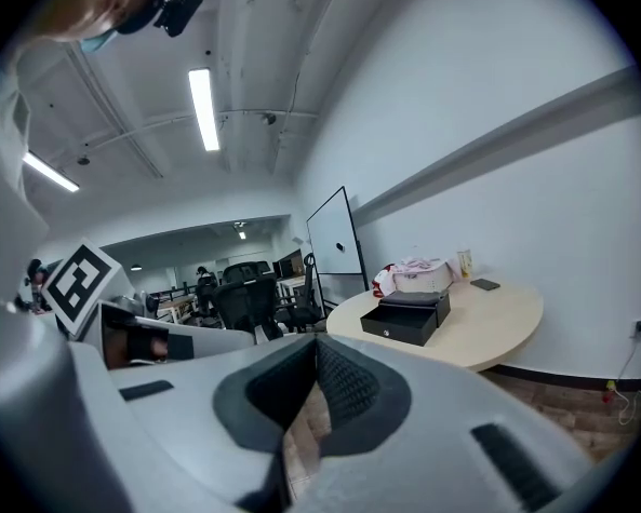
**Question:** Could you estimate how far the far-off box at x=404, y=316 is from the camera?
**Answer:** It's about 0.547m away.

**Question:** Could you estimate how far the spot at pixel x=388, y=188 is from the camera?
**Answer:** It's about 1.185m away.

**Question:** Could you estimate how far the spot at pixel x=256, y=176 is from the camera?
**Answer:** It's about 3.089m away.

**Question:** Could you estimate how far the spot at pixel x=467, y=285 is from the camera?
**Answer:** It's about 0.659m away.

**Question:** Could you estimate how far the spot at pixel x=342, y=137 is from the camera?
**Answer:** It's about 1.535m away.

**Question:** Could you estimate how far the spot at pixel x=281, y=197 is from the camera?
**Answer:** It's about 3.235m away.

